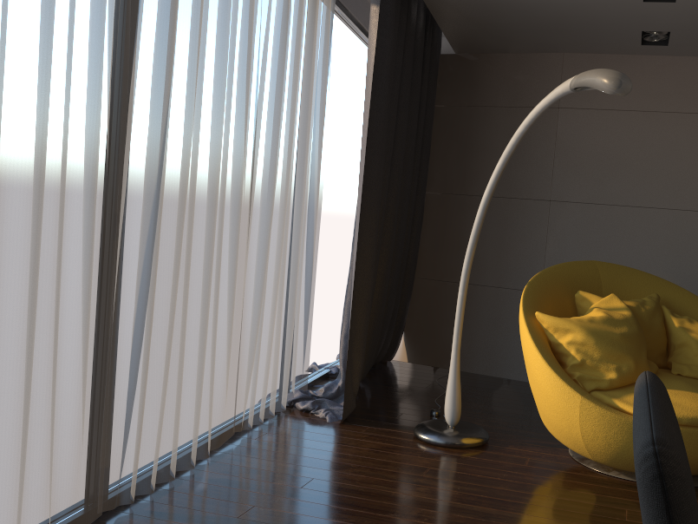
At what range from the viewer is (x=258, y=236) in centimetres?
384

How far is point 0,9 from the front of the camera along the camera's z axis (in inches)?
81.6

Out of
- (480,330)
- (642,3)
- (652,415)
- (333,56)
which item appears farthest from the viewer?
(480,330)

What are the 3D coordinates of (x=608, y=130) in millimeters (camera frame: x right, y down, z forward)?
(1905, -971, 5443)

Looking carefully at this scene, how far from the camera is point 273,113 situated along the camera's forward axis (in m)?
3.83

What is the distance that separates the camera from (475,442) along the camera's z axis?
3.87 m

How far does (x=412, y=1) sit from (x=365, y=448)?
2.86 meters

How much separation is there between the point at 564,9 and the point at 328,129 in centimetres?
166

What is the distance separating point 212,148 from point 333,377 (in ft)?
8.47

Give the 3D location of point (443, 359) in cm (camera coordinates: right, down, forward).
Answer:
(75, 78, 606)

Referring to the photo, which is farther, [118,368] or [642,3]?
[642,3]

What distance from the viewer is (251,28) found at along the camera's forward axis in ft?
11.3

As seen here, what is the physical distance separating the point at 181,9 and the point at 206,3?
0.53ft

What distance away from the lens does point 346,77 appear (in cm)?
530

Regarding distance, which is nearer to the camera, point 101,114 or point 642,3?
point 101,114

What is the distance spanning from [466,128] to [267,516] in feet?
12.7

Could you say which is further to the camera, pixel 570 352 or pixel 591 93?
pixel 591 93

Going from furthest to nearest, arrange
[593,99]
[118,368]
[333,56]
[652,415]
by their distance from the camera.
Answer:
[593,99], [333,56], [118,368], [652,415]

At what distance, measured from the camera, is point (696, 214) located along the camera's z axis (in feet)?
17.2

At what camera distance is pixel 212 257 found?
3.29m

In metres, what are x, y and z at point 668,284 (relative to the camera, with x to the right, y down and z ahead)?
(1.88, 0.13, 4.31)

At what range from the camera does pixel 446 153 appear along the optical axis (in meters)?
6.03

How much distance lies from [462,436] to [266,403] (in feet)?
3.53
